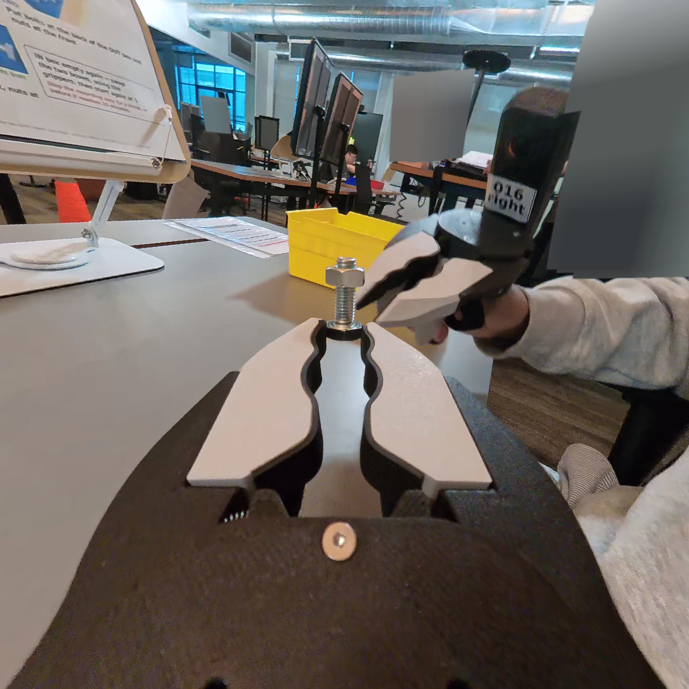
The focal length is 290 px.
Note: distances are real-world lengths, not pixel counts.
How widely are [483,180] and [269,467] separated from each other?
1.910 m

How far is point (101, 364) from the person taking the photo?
0.247 metres

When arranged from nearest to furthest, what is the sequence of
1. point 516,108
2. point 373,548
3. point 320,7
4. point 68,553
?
point 373,548 → point 68,553 → point 516,108 → point 320,7

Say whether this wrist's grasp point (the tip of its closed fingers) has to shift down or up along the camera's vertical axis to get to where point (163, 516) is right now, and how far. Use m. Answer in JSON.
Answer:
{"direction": "down", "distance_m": 0.043}

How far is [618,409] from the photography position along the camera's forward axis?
1727 millimetres

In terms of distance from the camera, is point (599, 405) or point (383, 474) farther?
point (599, 405)

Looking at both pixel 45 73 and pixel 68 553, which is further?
pixel 45 73

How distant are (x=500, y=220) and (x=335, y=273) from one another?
189 millimetres

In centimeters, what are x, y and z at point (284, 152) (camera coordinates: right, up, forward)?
(-51.4, 163.1, 245.8)

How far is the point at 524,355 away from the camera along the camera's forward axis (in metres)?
0.283

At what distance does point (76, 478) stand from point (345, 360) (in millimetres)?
229

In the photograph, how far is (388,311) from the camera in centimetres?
18.5

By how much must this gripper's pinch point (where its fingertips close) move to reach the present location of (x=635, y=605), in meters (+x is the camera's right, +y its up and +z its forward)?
(0.152, -0.144, 0.005)

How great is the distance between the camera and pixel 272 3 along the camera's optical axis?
4.520 metres

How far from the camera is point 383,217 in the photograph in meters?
3.943

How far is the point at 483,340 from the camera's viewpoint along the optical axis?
29.1 cm

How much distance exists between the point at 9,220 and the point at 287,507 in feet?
7.178

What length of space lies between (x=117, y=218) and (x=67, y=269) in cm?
358.7

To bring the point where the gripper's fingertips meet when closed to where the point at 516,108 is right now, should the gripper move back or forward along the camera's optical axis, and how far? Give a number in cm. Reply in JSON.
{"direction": "forward", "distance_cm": 3.2}

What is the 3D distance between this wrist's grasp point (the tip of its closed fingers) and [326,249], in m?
0.344

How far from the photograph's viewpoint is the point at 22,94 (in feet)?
0.878

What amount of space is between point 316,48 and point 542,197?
1.142 meters

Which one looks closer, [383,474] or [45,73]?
[383,474]

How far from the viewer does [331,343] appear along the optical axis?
0.347 metres

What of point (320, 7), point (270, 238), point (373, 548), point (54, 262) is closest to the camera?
point (373, 548)

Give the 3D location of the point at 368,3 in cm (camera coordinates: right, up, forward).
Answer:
(31.4, 448.1, 380.1)

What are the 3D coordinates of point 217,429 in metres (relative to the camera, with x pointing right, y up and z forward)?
(-0.033, -0.022, 0.075)
